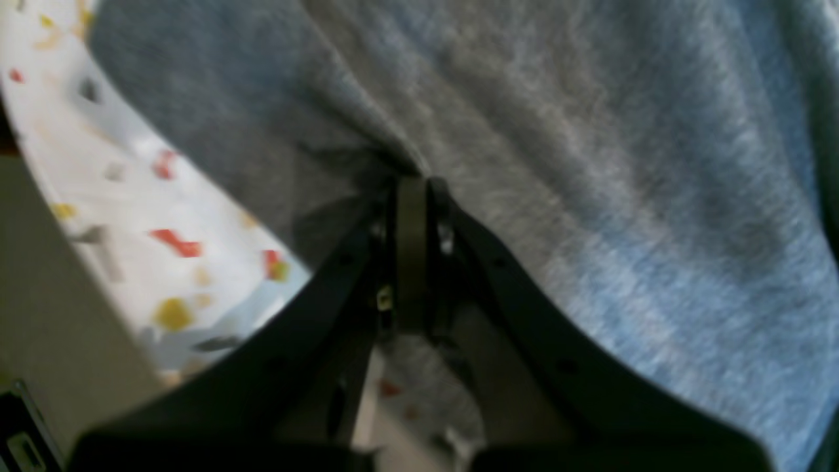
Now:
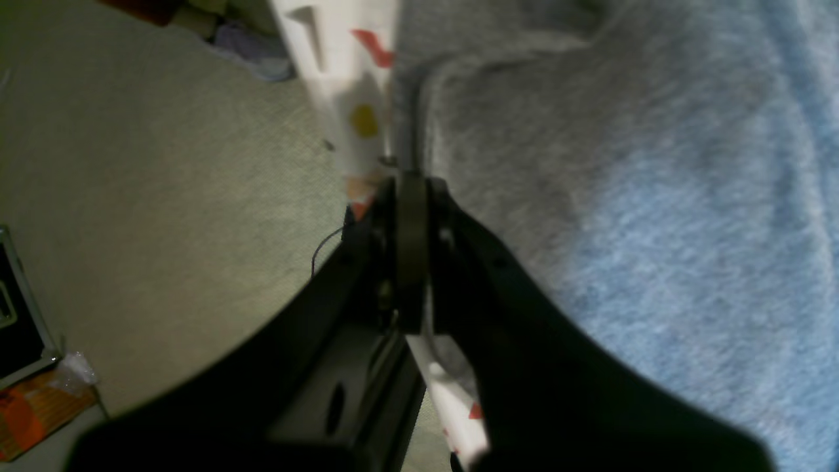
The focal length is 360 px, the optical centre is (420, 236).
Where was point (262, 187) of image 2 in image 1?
hidden
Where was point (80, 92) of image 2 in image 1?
hidden
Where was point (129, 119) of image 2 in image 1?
hidden
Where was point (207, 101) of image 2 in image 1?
hidden
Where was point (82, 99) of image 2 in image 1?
hidden
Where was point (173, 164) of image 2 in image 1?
hidden
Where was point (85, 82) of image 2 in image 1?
hidden
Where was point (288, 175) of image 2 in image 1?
hidden
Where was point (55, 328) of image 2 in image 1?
out of view
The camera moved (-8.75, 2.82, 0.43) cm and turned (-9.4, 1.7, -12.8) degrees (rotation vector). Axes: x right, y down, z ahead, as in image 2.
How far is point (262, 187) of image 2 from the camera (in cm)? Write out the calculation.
Same point in image 1: hidden, so can't triangulate
Depth by eye ≈ 100.7 cm
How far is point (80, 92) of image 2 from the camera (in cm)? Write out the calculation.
Same point in image 1: hidden, so can't triangulate
Depth by eye ≈ 107.1 cm
